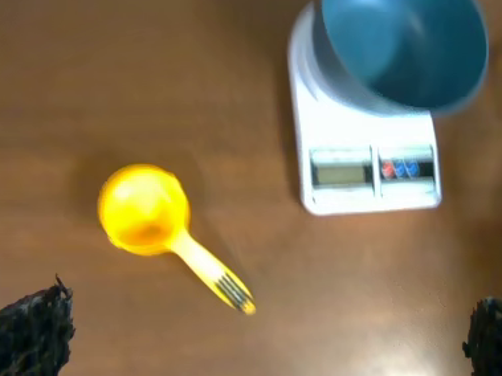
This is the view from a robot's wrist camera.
If the image were mistakenly rotated a full 360 degrees, which side of centre would the scale at column 366, row 138 land on, left or right?
Answer: Right.
If the goal is to get the yellow scoop at column 142, row 204 farther from the photo's vertical midline, should I tap its right or left side?
Answer: Right.
